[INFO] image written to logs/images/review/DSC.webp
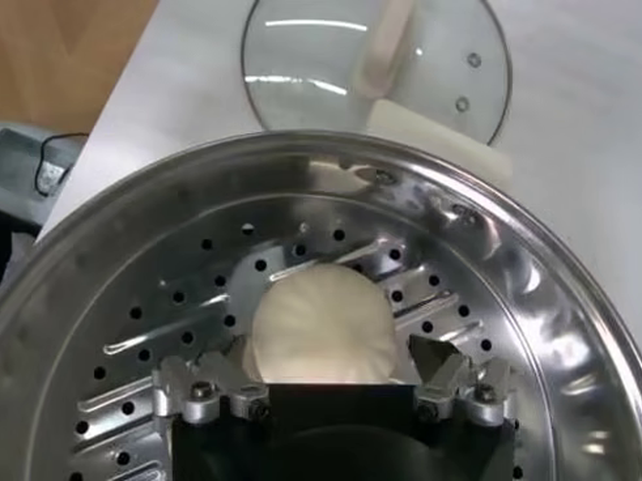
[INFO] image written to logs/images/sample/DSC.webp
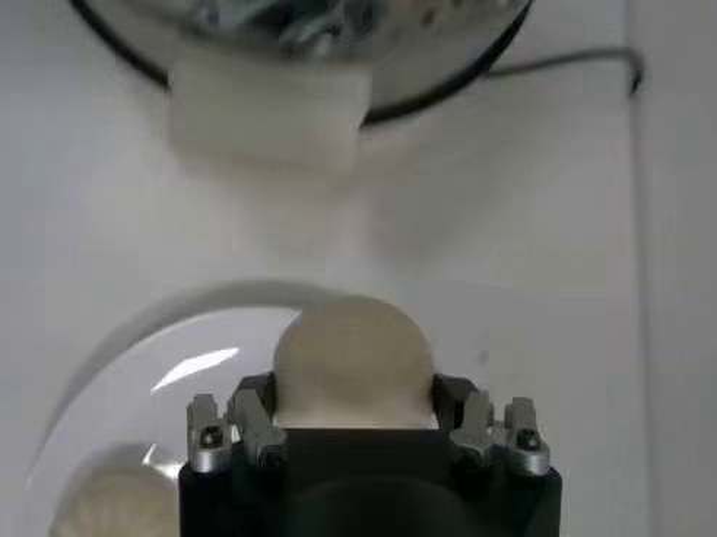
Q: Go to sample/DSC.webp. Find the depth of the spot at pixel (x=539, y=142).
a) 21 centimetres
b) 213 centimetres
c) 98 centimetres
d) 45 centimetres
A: d
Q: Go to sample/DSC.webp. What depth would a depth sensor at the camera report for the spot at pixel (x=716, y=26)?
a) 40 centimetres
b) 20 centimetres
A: a
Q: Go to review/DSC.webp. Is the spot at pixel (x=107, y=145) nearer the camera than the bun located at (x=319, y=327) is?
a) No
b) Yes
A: a
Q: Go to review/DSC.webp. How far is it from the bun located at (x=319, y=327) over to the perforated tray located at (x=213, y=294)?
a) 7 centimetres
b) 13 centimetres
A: a
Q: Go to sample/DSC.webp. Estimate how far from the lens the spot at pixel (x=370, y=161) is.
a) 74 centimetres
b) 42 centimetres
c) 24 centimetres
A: b
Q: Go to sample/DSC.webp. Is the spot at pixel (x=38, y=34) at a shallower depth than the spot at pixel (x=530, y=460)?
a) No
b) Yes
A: a
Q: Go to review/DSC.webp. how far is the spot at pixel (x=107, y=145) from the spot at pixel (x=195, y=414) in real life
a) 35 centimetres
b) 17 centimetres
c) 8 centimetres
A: a
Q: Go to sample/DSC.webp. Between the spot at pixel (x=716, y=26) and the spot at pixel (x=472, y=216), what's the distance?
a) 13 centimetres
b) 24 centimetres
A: b
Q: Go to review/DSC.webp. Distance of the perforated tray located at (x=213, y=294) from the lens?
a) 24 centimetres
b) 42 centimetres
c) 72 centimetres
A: a
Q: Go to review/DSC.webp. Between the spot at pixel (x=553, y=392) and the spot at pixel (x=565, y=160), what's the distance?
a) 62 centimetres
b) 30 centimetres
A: b
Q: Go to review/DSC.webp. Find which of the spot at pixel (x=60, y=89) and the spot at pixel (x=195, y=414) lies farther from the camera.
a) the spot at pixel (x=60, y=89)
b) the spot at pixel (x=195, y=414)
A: a
